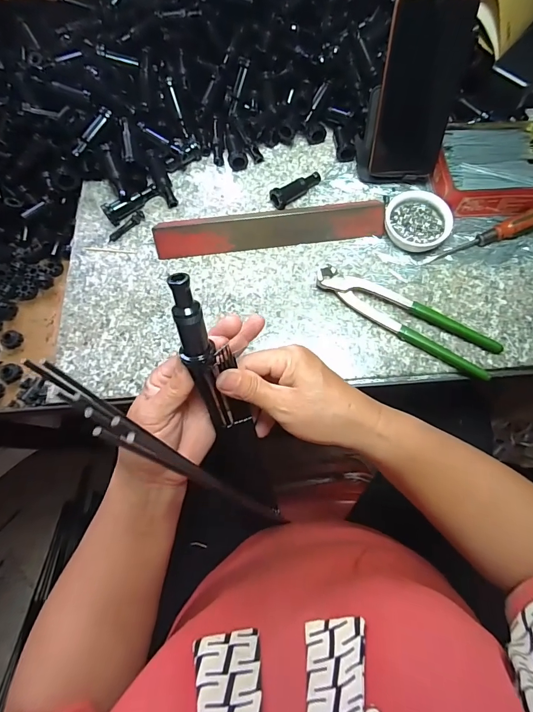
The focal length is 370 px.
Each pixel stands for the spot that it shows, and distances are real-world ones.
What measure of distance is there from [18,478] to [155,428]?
1152mm

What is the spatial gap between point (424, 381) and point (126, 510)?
29.3 centimetres

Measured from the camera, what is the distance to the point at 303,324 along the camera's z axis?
0.397 m

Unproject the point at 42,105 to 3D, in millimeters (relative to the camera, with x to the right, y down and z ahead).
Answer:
(-266, -304, 439)

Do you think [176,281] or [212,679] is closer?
[176,281]

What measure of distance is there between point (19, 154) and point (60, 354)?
0.791ft

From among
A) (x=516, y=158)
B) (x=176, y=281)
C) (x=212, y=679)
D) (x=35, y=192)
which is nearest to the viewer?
(x=176, y=281)

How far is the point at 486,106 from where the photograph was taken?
43.3 centimetres

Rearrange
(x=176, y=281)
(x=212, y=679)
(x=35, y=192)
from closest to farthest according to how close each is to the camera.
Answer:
1. (x=176, y=281)
2. (x=212, y=679)
3. (x=35, y=192)

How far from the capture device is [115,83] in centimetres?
41.7

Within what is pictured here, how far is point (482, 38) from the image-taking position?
39.9cm

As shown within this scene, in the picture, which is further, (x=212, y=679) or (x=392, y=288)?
(x=392, y=288)

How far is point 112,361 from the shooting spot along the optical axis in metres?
0.405

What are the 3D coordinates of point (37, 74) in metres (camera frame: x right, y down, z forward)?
(-0.269, -0.337, 0.430)

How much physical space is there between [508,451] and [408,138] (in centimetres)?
72.8

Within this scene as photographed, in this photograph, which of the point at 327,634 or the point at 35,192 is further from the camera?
the point at 35,192

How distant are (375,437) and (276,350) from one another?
97 mm

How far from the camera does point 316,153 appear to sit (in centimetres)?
45.5

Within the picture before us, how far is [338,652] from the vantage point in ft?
0.826

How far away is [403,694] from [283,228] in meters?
0.383

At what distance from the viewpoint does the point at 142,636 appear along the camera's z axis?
0.340 m

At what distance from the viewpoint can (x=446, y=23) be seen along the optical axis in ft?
1.257

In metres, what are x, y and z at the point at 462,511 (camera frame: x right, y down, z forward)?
(0.148, 0.112, 0.282)
